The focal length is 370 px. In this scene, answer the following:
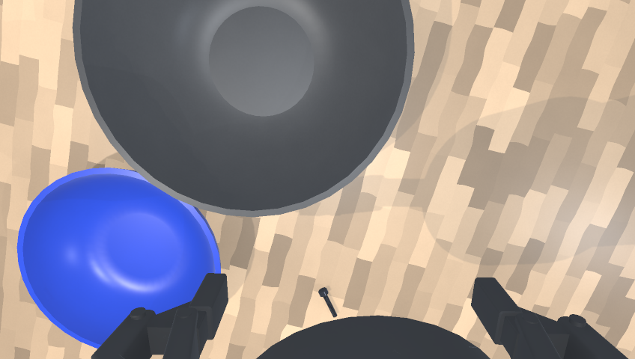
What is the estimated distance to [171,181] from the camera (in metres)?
0.168

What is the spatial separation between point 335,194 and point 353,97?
0.191 feet

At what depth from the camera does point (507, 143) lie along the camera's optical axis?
0.207m

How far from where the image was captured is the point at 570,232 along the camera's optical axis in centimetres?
21.9

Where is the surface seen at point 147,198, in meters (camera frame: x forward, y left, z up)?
(0.212, 0.096, -0.011)

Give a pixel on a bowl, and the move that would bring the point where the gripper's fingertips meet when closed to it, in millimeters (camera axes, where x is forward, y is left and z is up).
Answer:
(245, 93), offset (51, 51, 89)

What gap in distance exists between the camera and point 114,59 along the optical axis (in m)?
0.167

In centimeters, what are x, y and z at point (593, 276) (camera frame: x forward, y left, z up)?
(22.6, -16.7, -5.9)

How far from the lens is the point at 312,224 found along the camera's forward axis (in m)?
0.220

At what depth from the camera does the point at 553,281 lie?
8.93 inches

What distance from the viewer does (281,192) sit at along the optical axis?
0.177m

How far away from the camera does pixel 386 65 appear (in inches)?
6.54

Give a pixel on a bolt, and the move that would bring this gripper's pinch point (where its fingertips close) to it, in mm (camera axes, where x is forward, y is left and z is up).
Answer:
(324, 295), offset (77, 9, -26)

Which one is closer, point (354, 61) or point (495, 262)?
point (354, 61)

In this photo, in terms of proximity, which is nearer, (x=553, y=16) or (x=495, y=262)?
(x=553, y=16)

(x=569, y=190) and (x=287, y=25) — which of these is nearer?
(x=287, y=25)

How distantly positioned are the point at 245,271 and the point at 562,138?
7.74 inches

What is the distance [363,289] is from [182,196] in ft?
0.409

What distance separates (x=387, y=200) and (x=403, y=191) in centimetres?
1.0
